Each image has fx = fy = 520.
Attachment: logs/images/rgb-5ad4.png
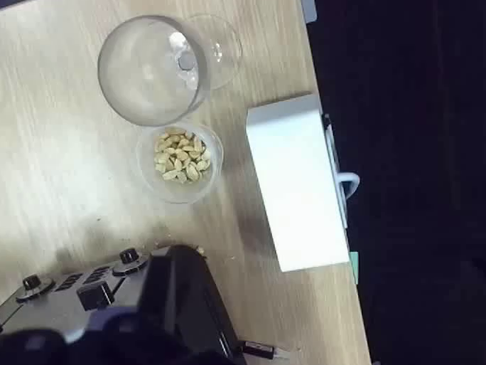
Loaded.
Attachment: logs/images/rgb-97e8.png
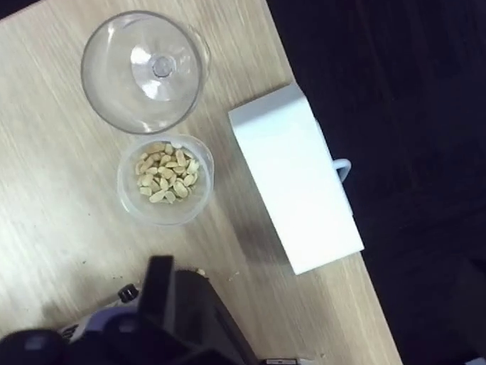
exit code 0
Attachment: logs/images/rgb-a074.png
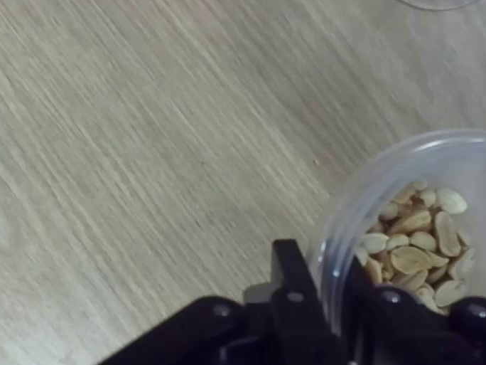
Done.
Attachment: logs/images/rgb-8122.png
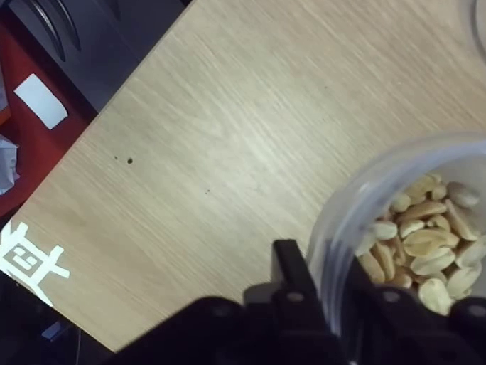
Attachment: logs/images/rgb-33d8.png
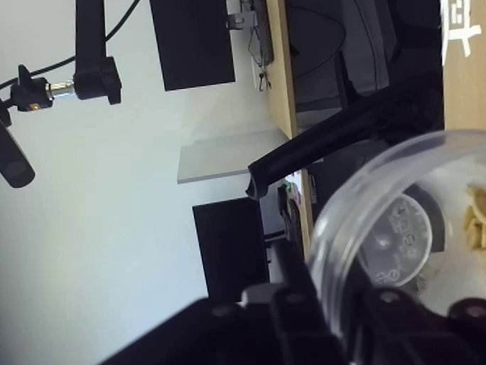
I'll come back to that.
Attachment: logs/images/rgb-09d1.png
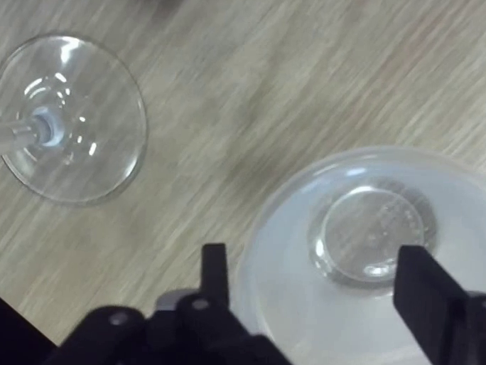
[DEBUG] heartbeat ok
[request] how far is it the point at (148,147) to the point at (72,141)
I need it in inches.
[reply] 1.4 inches
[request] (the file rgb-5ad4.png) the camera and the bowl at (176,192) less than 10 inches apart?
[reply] No
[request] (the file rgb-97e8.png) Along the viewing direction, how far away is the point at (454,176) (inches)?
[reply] 59.3 inches
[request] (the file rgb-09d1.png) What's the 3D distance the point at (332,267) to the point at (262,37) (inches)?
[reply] 4.0 inches
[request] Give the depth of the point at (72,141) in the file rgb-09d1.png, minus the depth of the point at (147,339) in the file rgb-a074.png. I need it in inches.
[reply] 5.2 inches
